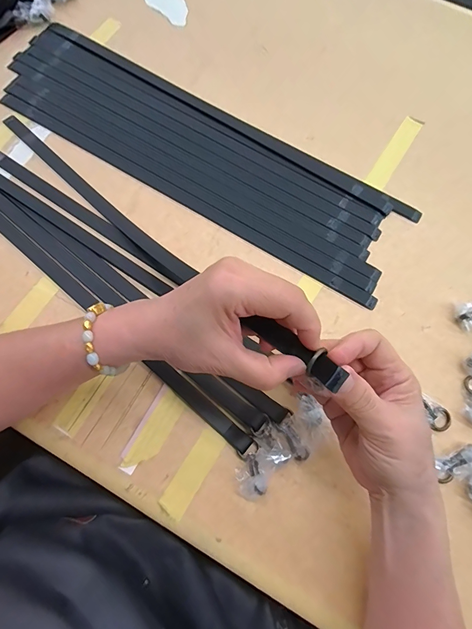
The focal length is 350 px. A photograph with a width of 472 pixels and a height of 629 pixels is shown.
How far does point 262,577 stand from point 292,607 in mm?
31

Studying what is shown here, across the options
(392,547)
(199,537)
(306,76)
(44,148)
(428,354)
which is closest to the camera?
(392,547)

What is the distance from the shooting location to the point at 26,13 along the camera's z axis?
47.1 centimetres

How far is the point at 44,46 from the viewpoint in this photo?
0.466m

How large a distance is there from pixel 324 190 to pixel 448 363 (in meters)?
0.235

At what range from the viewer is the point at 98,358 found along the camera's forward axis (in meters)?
0.255

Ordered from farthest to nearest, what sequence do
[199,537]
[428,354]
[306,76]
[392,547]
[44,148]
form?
[306,76] > [44,148] > [428,354] > [199,537] > [392,547]

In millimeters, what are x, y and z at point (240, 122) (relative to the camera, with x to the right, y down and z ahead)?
(6, -245, 449)

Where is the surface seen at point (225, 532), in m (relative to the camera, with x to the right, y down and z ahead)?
(-0.009, 0.189, 0.305)

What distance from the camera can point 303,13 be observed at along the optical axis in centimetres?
51.2

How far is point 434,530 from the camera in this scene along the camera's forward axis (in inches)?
9.69

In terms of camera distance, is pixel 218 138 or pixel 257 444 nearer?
pixel 257 444

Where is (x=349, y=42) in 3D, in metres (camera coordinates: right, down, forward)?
(0.163, -0.390, 0.505)

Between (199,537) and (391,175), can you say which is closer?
(199,537)

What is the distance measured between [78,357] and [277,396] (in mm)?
185

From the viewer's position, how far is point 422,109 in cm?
47.2

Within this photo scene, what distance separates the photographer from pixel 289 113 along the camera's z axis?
45.5 cm

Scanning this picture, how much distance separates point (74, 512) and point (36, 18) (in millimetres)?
640

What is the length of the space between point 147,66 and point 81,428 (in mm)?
460

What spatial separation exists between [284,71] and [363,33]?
0.490 ft

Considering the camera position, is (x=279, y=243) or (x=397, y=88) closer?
(x=279, y=243)

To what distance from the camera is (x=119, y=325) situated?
25.6 centimetres

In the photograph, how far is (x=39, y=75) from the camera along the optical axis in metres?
0.452
